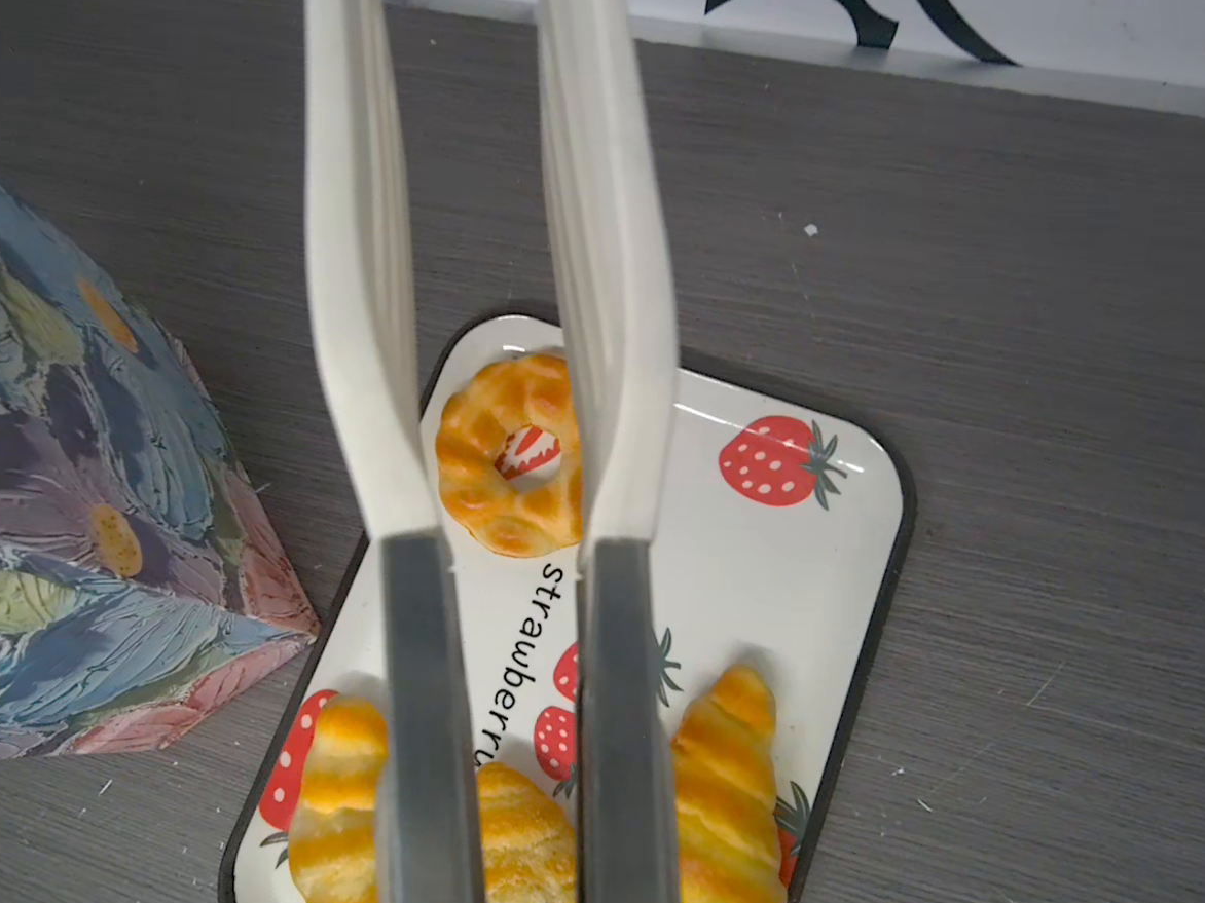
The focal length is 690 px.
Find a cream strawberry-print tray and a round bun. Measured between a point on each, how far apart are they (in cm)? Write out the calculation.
Cream strawberry-print tray: at (781, 537), depth ≈ 36.5 cm
Round bun: at (521, 391), depth ≈ 37.6 cm
Offset in the image plane ≈ 15.7 cm
Depth offset = 37.6 - 36.5 = 1.1 cm
Distance = √(offset in the image plane² + depth offset²) = √(15.7² + 1.1²) = 15.7 cm
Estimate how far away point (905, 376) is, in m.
0.375
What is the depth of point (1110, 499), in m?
0.349
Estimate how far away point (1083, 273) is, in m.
0.374
